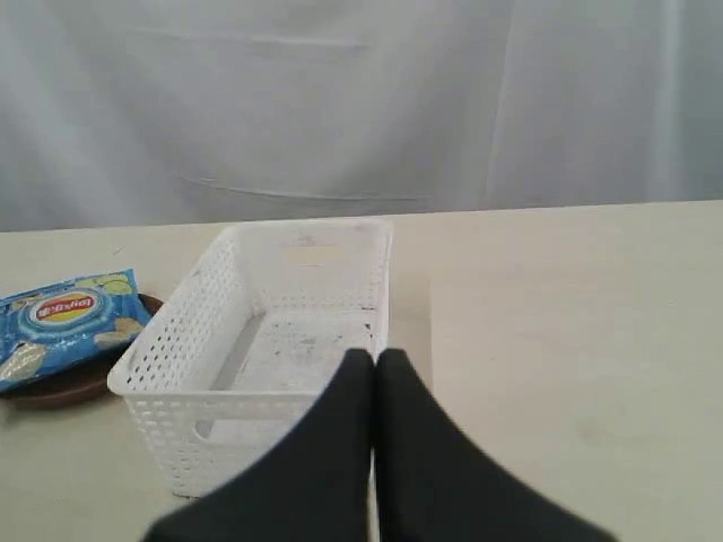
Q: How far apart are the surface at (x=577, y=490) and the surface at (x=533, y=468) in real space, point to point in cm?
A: 3
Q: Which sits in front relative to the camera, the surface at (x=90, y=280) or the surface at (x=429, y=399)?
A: surface at (x=429, y=399)
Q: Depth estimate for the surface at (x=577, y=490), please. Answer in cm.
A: 33
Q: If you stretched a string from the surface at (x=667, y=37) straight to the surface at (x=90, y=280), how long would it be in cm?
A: 79
